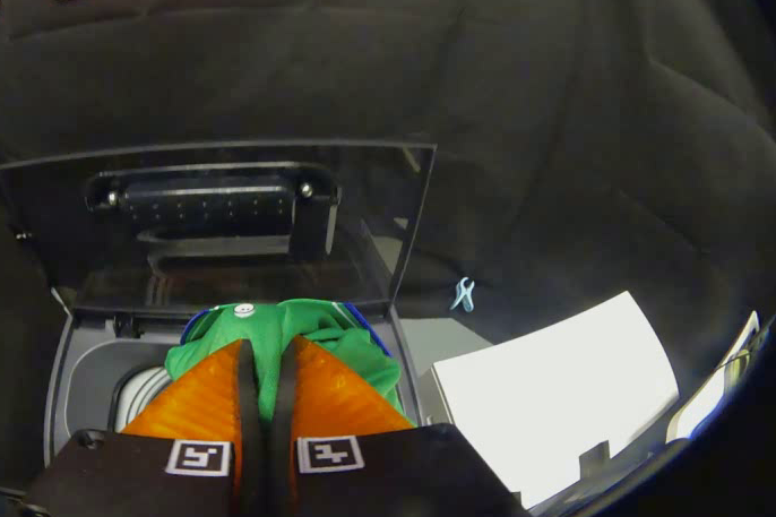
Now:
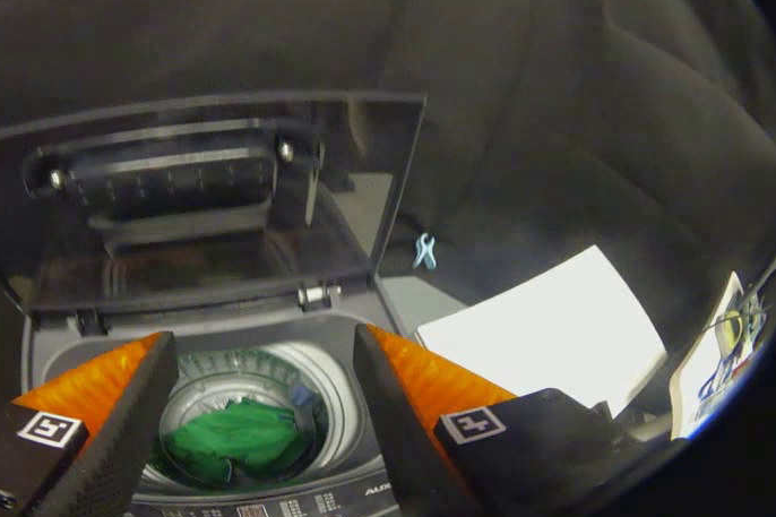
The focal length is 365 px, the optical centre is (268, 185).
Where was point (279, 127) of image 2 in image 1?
[304, 170]
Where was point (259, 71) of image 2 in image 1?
[308, 111]
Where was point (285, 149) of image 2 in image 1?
[306, 189]
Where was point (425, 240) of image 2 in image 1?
[465, 283]
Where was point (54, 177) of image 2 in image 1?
[111, 196]
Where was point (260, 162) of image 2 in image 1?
[281, 198]
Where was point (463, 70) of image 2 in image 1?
[506, 112]
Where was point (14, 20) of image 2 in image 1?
[79, 49]
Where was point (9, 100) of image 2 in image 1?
[72, 121]
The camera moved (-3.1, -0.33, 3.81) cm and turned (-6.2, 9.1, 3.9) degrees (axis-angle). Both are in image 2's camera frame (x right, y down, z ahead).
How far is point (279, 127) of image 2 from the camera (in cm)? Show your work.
In image 1: (304, 170)
Lens distortion: too large to triangulate
Depth ≈ 23.1 cm
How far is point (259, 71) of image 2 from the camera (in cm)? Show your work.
In image 1: (308, 111)
Lens distortion: too large to triangulate
Depth ≈ 68.9 cm
